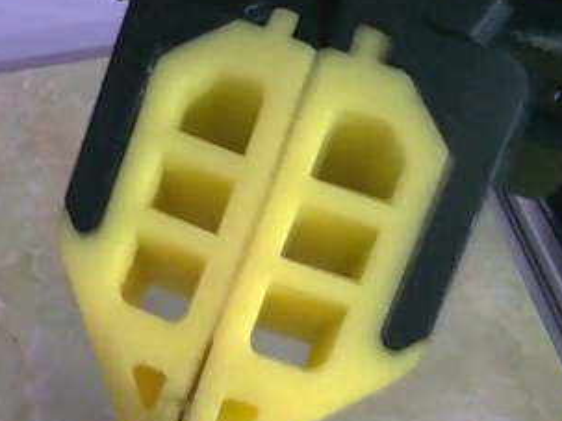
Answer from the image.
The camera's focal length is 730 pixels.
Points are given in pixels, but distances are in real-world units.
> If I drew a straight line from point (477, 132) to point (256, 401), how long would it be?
4.4 centimetres
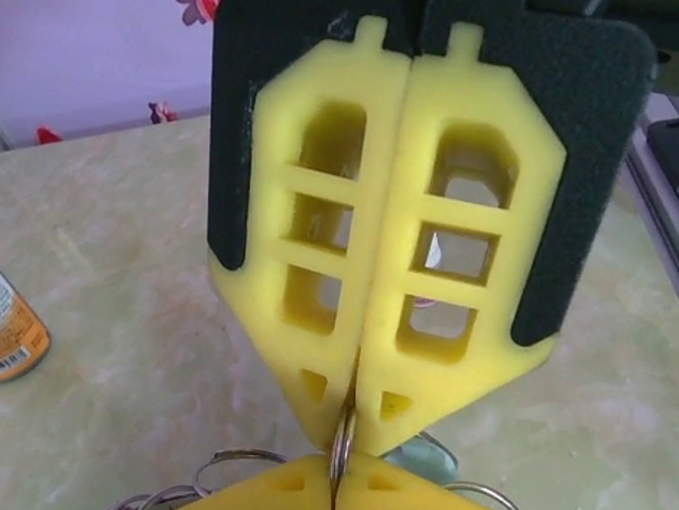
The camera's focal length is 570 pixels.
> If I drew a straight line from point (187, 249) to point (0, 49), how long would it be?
44.2 centimetres
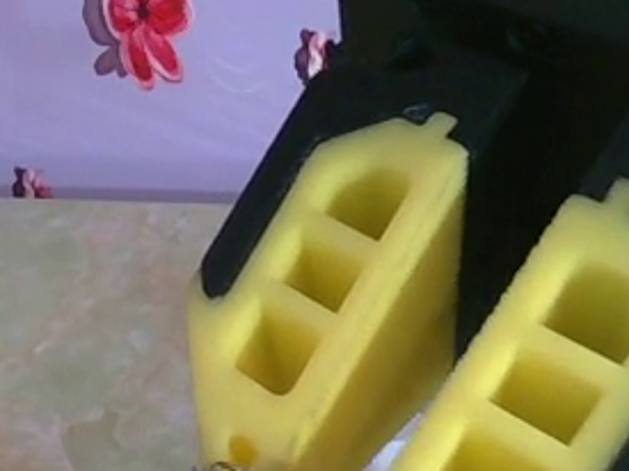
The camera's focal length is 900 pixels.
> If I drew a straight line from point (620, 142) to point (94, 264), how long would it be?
50.8 centimetres
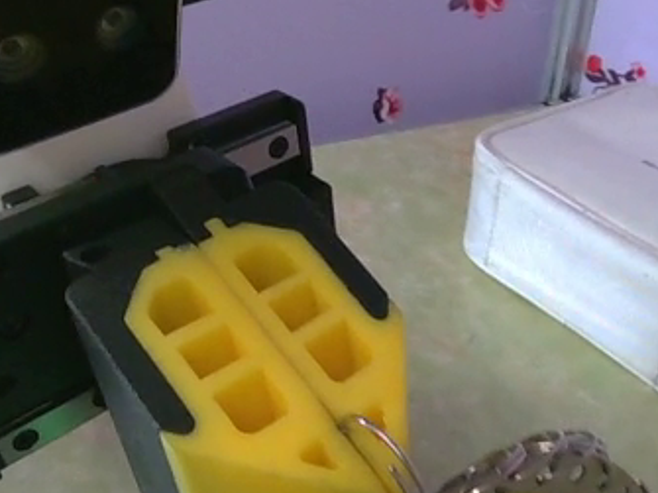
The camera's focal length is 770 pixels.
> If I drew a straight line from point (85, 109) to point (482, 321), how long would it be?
42.3 centimetres
